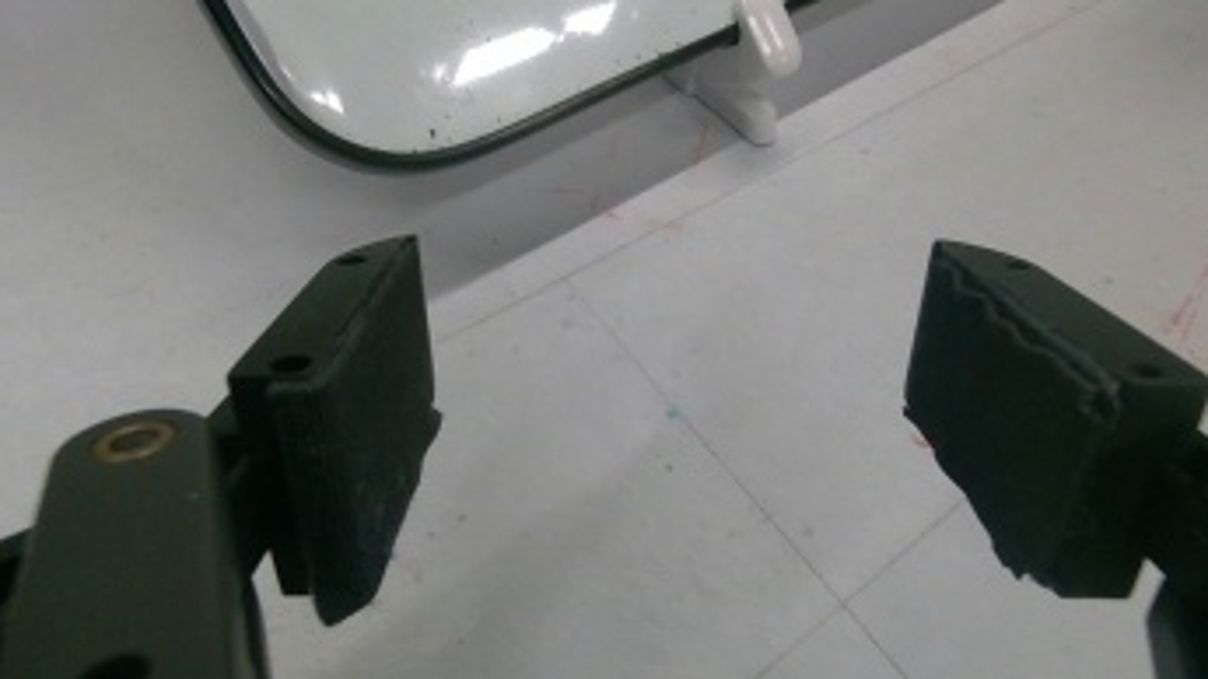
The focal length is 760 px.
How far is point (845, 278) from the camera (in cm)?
18.5
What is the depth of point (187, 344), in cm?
16.1
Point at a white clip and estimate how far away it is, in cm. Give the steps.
Pixel: (726, 78)
Opposite edges: (719, 110), (792, 30)
Size in pixels = √((792 - 719)² + (110 - 30)²) = 108 px
Physical size ≈ 2.9 cm
Depth = focal length · physical size / size in pixels = 760 · 2.9 / 108 = 20.4 cm
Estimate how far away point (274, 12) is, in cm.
13.8
